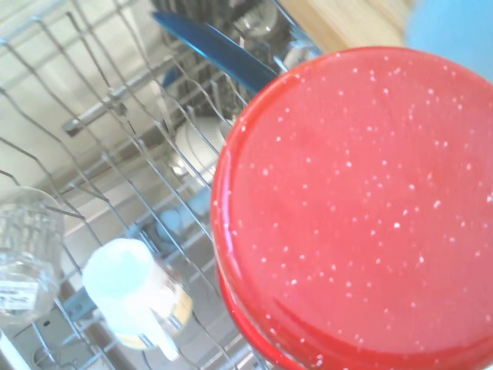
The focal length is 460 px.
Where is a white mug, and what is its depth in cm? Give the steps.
Pixel: (127, 296)
Edges: (107, 322), (177, 278)
Apparent span = √((177 − 107)² + (322 − 278)²) = 83 px
Actual span ≈ 6.9 cm
Depth = focal length × actual span ÷ apparent span = 460 × 6.9 ÷ 83 = 38.2 cm
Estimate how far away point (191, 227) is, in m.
0.49
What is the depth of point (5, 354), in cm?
61.1
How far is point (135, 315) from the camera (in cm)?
38.8
